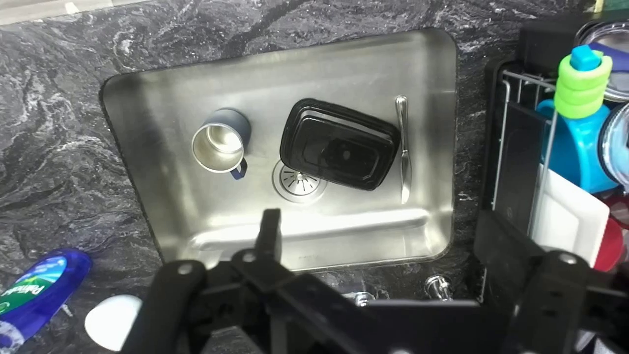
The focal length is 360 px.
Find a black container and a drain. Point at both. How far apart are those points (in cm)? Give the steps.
Black container: at (339, 143), depth ≈ 67.5 cm
Drain: at (300, 187), depth ≈ 77.6 cm
Offset across the image ≈ 11.5 cm
Depth offset = 77.6 - 67.5 = 10.1 cm
Distance = √(offset across the image² + depth offset²) = √(11.5² + 10.1²) = 15.3 cm
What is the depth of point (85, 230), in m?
0.68
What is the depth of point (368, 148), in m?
0.68
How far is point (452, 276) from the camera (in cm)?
67.8
